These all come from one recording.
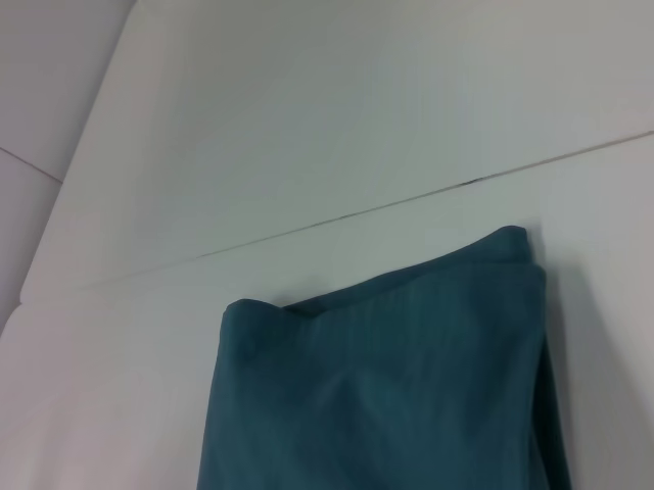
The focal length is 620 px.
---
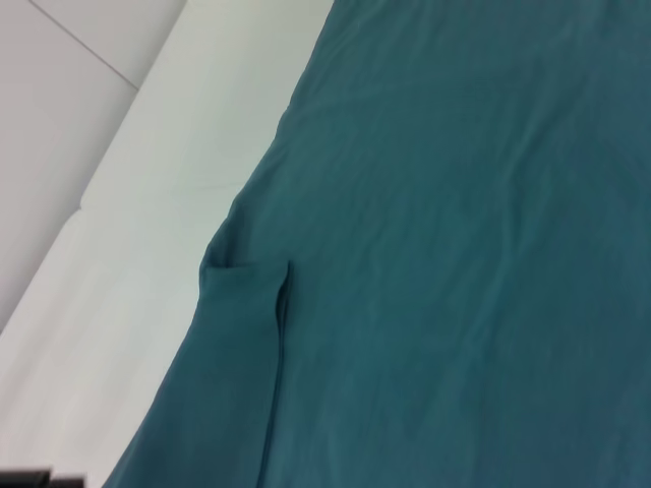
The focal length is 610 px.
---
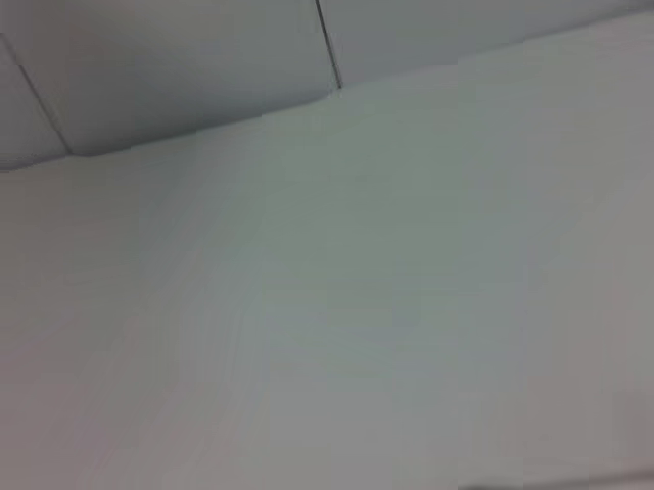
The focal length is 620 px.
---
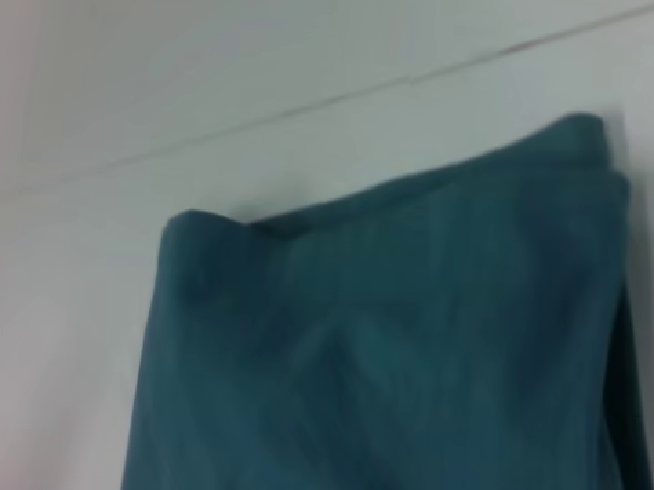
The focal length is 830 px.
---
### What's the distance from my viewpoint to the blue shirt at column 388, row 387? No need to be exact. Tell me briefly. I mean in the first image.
36 centimeters.

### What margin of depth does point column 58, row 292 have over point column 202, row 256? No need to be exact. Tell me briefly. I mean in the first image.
Roughly 18 centimeters farther from the camera.

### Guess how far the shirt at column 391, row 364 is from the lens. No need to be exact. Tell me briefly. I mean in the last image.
34 centimeters or so.

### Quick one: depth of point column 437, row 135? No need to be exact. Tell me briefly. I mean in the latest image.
Close to 40 centimeters.

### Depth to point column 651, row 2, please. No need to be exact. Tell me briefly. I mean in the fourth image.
36 centimeters.

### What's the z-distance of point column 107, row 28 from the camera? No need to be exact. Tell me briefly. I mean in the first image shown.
106 centimeters, roughly.

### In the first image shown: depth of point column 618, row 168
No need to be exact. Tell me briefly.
About 36 centimeters.

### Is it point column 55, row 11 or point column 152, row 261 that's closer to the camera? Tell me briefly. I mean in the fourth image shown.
Point column 152, row 261, by the look of it.

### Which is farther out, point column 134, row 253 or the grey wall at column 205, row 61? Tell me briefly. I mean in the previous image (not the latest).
It would be the grey wall at column 205, row 61.

